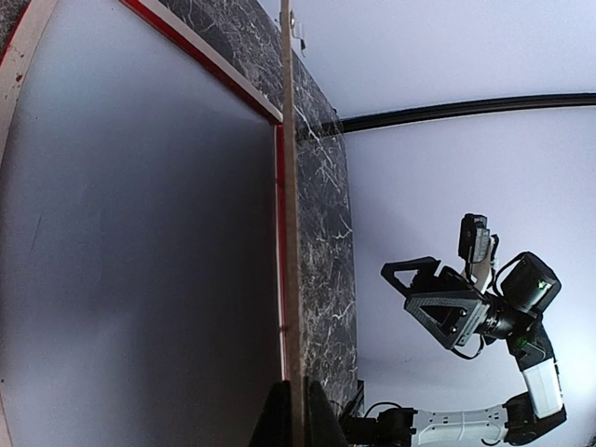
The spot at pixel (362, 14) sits 47.7 cm from the camera.
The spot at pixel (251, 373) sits 30.3 cm from the camera.
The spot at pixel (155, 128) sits 21.7 cm from the camera.
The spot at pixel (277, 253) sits 39.1 cm from the camera.
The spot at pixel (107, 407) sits 14.9 cm from the camera.
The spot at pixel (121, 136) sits 18.7 cm from the camera.
